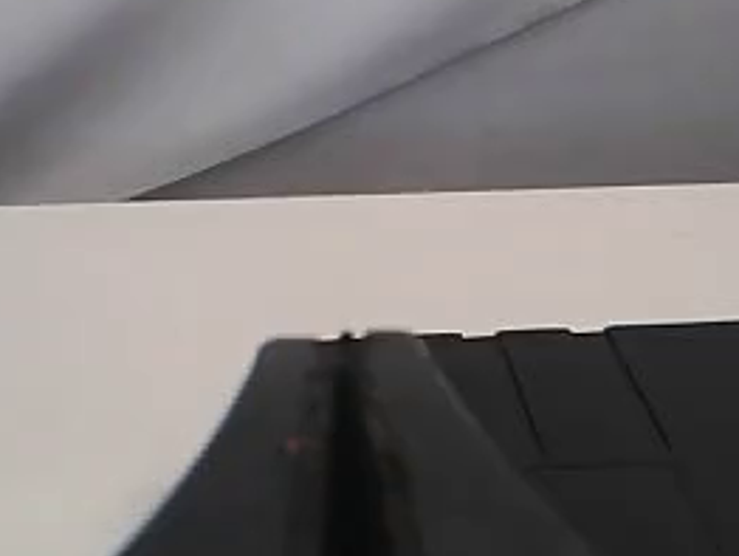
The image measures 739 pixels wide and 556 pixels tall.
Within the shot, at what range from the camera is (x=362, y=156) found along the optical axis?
0.993 metres

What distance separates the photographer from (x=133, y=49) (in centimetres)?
91.9

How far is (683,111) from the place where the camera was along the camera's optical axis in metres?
1.025

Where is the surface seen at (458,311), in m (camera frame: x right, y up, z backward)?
(0.039, -0.014, -0.615)

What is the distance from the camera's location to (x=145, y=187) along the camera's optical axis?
0.973m

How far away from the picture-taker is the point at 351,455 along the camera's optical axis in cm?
10.3

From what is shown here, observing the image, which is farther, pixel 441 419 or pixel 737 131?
pixel 737 131

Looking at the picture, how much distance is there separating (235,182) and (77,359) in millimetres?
429

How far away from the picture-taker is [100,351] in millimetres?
582

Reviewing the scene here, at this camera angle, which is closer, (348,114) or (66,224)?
(66,224)

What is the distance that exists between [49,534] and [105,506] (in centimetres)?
2.2

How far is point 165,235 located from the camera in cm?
67.7

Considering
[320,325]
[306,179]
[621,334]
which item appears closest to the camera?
[621,334]

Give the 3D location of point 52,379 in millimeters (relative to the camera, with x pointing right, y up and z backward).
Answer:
(-127, -40, -562)

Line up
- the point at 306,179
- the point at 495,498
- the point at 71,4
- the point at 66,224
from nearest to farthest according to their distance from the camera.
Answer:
the point at 495,498 → the point at 66,224 → the point at 71,4 → the point at 306,179

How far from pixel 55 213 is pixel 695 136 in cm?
53.0

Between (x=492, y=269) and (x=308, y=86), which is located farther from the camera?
(x=308, y=86)

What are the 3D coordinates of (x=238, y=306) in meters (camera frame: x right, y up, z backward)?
(-0.058, -0.012, -0.617)

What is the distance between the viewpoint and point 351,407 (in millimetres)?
103

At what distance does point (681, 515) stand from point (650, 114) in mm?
652

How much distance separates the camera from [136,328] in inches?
23.56

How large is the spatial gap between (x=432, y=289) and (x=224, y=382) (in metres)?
0.118

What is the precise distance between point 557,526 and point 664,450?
358 mm
